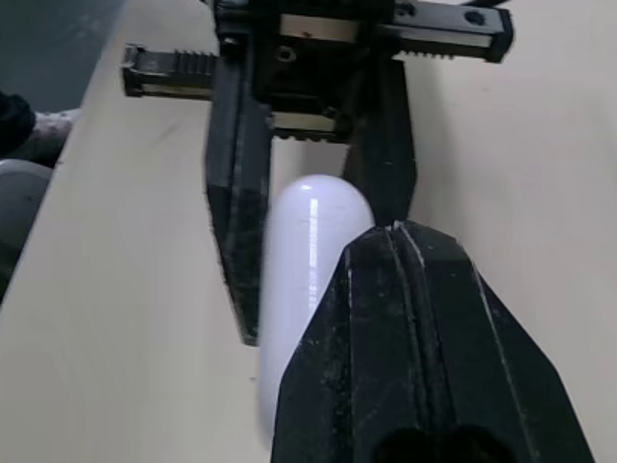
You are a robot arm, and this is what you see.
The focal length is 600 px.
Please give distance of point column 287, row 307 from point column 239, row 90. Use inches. 2.5 in
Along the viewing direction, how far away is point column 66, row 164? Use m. 0.251 m
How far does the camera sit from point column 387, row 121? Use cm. 14.5 cm
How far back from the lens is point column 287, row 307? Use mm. 102 mm
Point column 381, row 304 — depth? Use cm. 7.1 cm
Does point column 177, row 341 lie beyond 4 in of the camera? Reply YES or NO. YES
